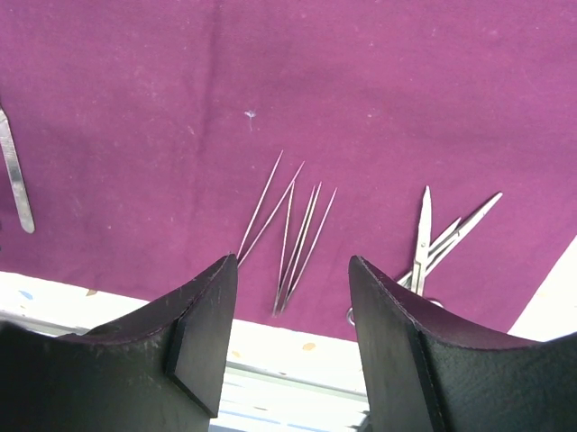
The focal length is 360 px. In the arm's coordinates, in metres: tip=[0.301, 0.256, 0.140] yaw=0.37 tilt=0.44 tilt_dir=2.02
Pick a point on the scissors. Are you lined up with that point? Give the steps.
Scissors: at (429, 254)
Going straight down, the gripper lands at: (300, 174)
Error right in the image: about 0.107 m
Error up in the image: about -0.067 m
Image right, in the arm's axes = (cos(yaw), sin(yaw)) = (cos(0.37), sin(0.37)) = (0.932, 0.362)
Image up, in the arm's axes = (-sin(yaw), cos(yaw)) = (-0.362, 0.932)
Move = error right * image right + error up * image up = 0.107 * (0.932, 0.362) + (-0.067) * (-0.362, 0.932) = (0.124, -0.024) m
Goal = tip + move = (0.301, 0.256) + (0.124, -0.024) = (0.425, 0.232) m
Length of the move = sqrt(0.124^2 + (-0.024)^2) = 0.126 m
Lined up (within 0.02 m)? 0.126 >= 0.02, so no
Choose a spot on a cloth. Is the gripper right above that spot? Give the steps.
Cloth: at (398, 98)
Going straight down, the gripper lands at: (300, 174)
Error right in the image: about 0.064 m
Error up in the image: about 0.055 m
Image right, in the arm's axes = (cos(yaw), sin(yaw)) = (cos(0.37), sin(0.37)) = (0.932, 0.362)
Image up, in the arm's axes = (-sin(yaw), cos(yaw)) = (-0.362, 0.932)
Move = error right * image right + error up * image up = 0.064 * (0.932, 0.362) + 0.055 * (-0.362, 0.932) = (0.040, 0.074) m
Goal = tip + move = (0.301, 0.256) + (0.040, 0.074) = (0.341, 0.330) m
Length of the move = sqrt(0.040^2 + 0.074^2) = 0.084 m
Lined up (within 0.02 m)? 0.084 >= 0.02, so no
